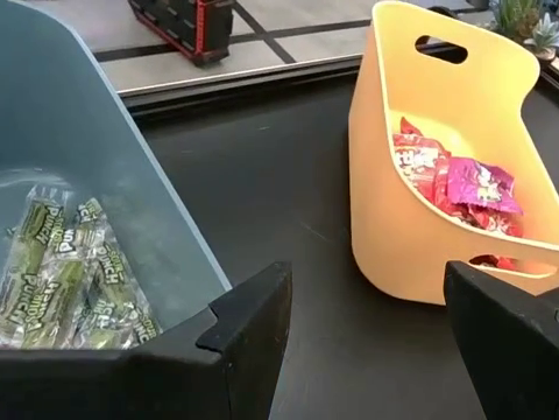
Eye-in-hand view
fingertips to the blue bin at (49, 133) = 246 millimetres.
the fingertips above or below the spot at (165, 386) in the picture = Above.
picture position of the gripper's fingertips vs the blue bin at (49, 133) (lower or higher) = Lower.
